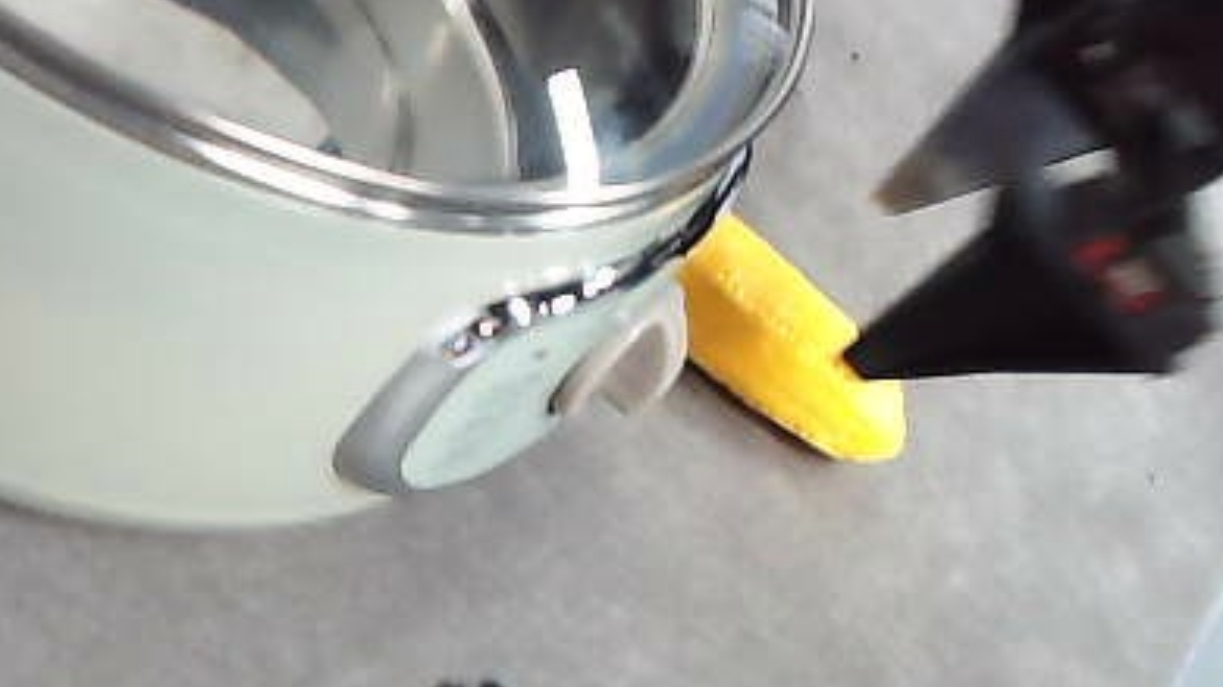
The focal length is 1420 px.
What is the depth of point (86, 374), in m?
0.255
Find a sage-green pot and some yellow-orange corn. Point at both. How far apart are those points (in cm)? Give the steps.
Sage-green pot: pixel (39, 290), depth ≈ 23.9 cm
Yellow-orange corn: pixel (788, 352), depth ≈ 43.3 cm
Offset in the image plane ≈ 17.0 cm
Depth offset = 43.3 - 23.9 = 19.4 cm
Straight-line distance = √(offset in the image plane² + depth offset²) = √(17.0² + 19.4²) = 25.8 cm
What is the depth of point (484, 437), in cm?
29.8
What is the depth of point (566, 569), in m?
0.390
